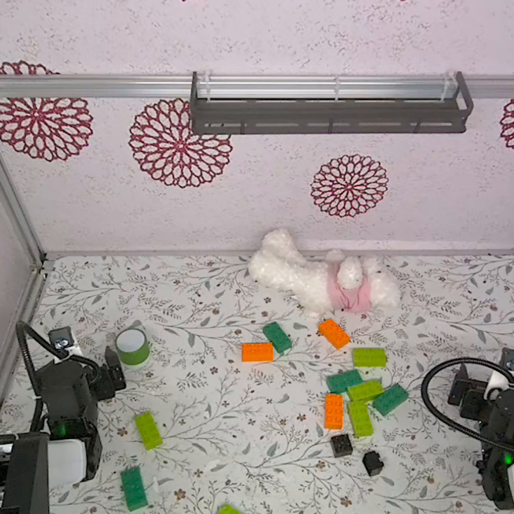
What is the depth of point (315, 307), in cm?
108.7
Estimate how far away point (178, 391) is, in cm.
100.4
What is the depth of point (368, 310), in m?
1.124
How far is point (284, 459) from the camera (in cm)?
92.0
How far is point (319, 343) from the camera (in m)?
1.083
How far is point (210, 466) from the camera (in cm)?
90.9
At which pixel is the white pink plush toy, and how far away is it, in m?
(333, 282), 1.047 m
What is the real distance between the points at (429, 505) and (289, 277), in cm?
48.7
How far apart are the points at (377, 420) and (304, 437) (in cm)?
14.2
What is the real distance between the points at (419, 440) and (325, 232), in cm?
53.2
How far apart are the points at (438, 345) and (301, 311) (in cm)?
29.4
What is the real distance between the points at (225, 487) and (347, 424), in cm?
24.9
